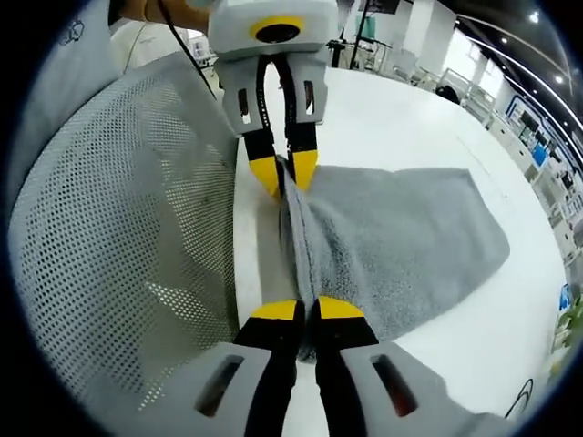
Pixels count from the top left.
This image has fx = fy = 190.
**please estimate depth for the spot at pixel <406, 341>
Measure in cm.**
Somewhere near 12.7 centimeters.

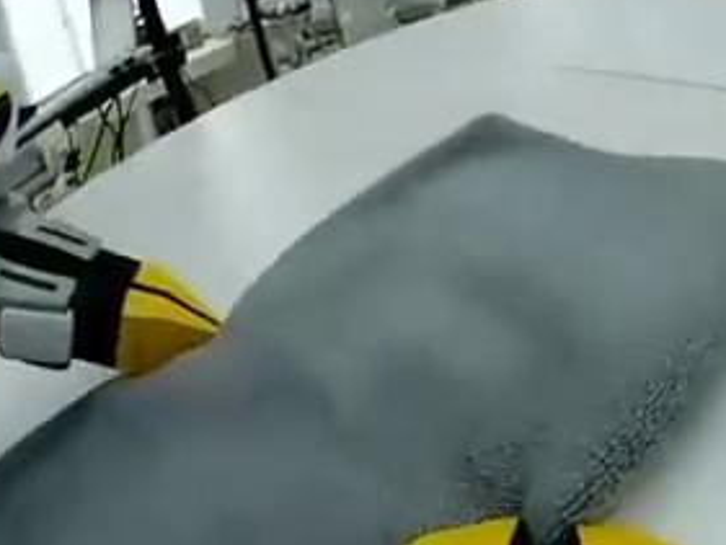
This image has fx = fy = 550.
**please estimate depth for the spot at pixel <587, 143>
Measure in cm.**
Somewhere near 28.3 centimeters.

